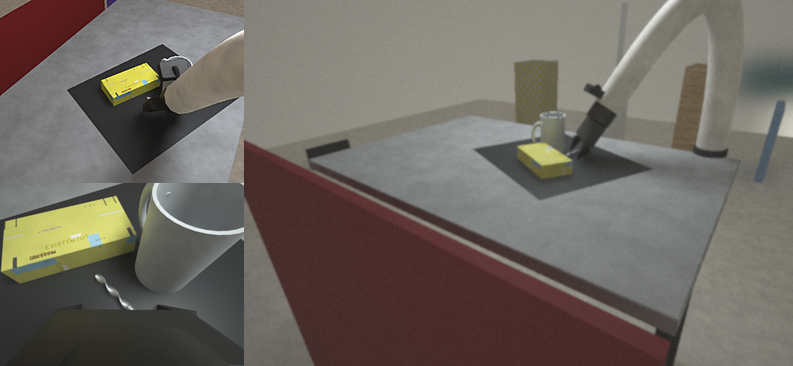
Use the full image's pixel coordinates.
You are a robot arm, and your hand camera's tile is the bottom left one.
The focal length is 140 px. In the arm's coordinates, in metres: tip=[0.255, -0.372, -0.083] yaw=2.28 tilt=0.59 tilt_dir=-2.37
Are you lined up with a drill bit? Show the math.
Drill bit: pixel (114, 292)
Going straight down, the gripper lands at: (119, 306)
Offset right in the picture ≈ -0.006 m
Offset up in the picture ≈ 0.016 m
Picture right, in the arm's axes = (cos(yaw), sin(yaw)) = (cos(2.28), sin(2.28)) = (-0.651, 0.759)
Picture up, in the arm's axes = (-sin(yaw), cos(yaw)) = (-0.759, -0.651)
Move = offset right × picture right + offset up × picture up = -0.006 × (-0.651, 0.759) + 0.016 × (-0.759, -0.651) = (-0.008, -0.015) m
Target = tip + move = (0.255, -0.372) + (-0.008, -0.015) = (0.247, -0.387) m
Distance to move = √((-0.008)² + (-0.015)²) = 0.017 m
Lined up (within 0.02 m)? 0.017 < 0.02, so yes
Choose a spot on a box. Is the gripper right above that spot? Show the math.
Box: pixel (65, 239)
Going straight down, the gripper lands at: (119, 306)
Offset right in the picture ≈ -0.069 m
Offset up in the picture ≈ 0.079 m
Picture right, in the arm's axes = (cos(yaw), sin(yaw)) = (cos(2.28), sin(2.28)) = (-0.651, 0.759)
Picture up, in the arm's axes = (-sin(yaw), cos(yaw)) = (-0.759, -0.651)
Move = offset right × picture right + offset up × picture up = -0.069 × (-0.651, 0.759) + 0.079 × (-0.759, -0.651) = (-0.015, -0.104) m
Target = tip + move = (0.255, -0.372) + (-0.015, -0.104) = (0.240, -0.476) m
Distance to move = √((-0.015)² + (-0.104)²) = 0.105 m
Lined up (within 0.02 m)? 0.105 ≥ 0.02, so no
